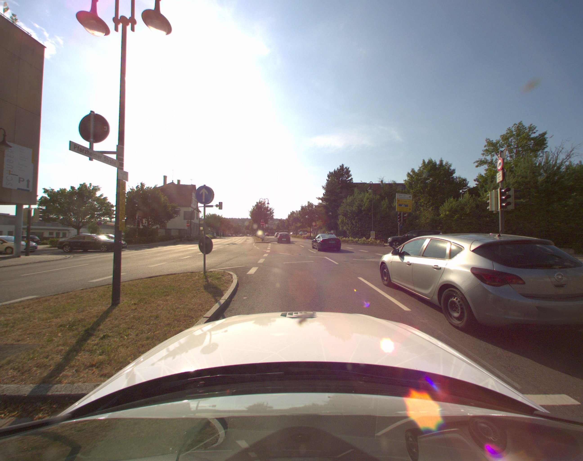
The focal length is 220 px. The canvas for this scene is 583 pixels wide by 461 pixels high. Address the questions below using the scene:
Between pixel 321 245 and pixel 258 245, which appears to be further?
pixel 258 245

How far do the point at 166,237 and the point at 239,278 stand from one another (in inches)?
1450

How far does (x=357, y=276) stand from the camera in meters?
7.19

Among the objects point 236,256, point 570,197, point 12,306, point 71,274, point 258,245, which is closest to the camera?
point 12,306

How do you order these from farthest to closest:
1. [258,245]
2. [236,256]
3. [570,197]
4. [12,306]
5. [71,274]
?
[258,245] > [570,197] > [236,256] > [71,274] > [12,306]

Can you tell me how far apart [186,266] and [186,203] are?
130ft

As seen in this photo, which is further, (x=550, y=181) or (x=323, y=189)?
(x=323, y=189)

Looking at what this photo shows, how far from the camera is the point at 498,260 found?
9.55ft

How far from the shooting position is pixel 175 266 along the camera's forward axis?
9933 mm

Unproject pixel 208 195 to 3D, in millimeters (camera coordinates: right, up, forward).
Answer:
(-2861, 1103, 7179)

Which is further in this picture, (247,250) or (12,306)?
(247,250)

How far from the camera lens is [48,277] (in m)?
7.68

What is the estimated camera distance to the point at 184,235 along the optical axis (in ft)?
137

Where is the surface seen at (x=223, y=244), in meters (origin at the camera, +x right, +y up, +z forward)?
(-9.47, -1.95, 28.81)

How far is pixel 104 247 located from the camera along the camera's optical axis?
720 inches

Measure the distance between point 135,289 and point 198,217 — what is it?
53903mm

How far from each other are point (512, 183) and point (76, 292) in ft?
83.2

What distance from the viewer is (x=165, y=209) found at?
35.2 meters

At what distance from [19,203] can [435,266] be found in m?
20.3

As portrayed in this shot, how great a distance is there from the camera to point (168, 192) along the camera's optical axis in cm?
4486

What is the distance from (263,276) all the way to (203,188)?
11.5ft

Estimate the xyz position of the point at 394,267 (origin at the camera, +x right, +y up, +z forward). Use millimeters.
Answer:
(2472, -939, 5468)

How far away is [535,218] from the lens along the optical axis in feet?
52.7
